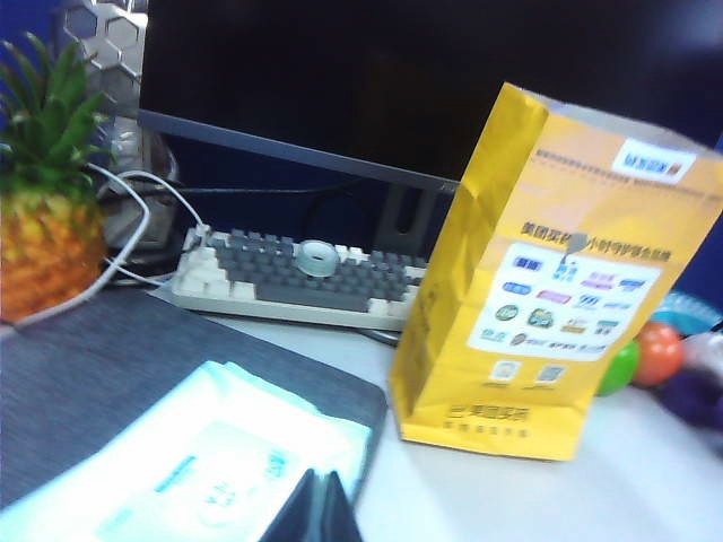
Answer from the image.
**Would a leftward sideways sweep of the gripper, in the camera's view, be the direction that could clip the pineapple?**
Yes

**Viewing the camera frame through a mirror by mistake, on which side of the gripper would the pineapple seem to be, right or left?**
Right

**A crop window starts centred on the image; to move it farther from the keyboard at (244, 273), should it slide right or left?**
Right

